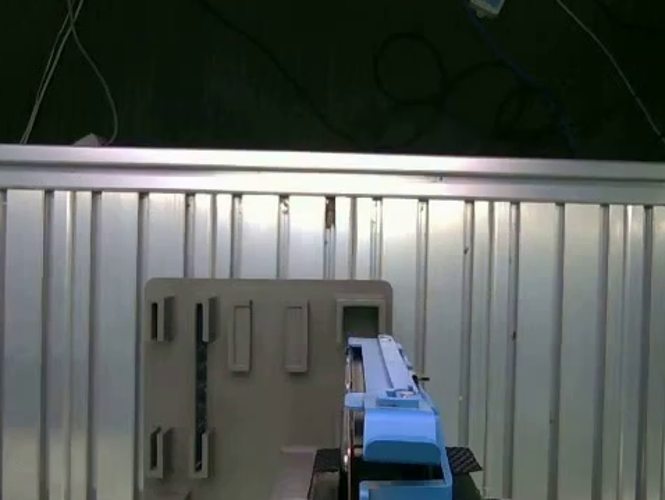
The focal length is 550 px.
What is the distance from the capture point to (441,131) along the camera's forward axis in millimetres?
1309

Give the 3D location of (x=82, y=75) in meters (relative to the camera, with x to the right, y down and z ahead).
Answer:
(-0.589, -0.411, 1.327)

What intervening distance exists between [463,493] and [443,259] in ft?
1.172

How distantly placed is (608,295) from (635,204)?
0.274 ft

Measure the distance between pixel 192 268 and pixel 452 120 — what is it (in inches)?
38.60

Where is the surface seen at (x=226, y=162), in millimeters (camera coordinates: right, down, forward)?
(-90, -74, 475)

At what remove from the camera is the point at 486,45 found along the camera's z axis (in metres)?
1.307

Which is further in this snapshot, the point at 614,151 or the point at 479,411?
the point at 614,151

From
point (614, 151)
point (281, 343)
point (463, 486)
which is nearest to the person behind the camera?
point (463, 486)

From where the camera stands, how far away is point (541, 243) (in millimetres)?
472

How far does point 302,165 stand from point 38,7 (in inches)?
47.21

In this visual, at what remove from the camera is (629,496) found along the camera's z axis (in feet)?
1.521

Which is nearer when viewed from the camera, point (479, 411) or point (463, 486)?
point (463, 486)

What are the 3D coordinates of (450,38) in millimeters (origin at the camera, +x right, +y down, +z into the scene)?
(280, -503, 1308)

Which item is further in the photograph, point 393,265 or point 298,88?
point 298,88

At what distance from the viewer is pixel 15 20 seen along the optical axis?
1.334 m

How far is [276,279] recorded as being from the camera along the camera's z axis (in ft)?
1.527

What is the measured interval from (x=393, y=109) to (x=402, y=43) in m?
0.157

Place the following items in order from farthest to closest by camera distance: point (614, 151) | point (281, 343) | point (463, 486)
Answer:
point (614, 151), point (281, 343), point (463, 486)

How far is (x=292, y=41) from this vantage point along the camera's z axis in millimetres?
1316

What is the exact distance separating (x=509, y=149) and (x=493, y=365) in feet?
3.104

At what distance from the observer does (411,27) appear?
1310 millimetres

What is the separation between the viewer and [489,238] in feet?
1.555
